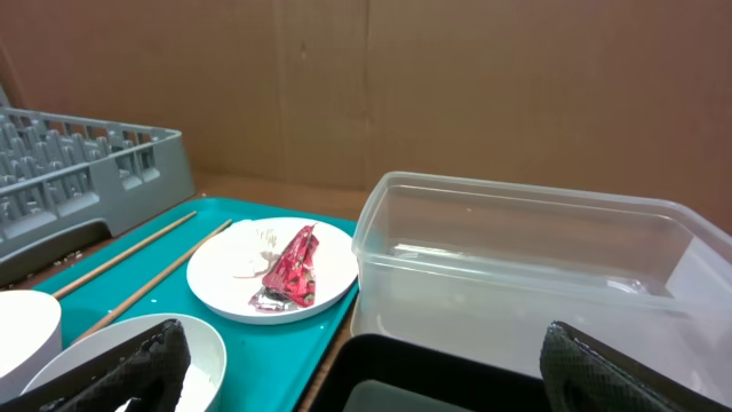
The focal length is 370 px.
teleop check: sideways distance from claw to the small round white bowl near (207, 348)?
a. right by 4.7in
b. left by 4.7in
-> b
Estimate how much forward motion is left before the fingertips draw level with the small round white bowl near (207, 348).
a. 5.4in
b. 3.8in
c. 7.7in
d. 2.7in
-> a
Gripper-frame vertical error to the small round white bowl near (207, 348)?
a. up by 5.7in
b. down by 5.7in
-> b
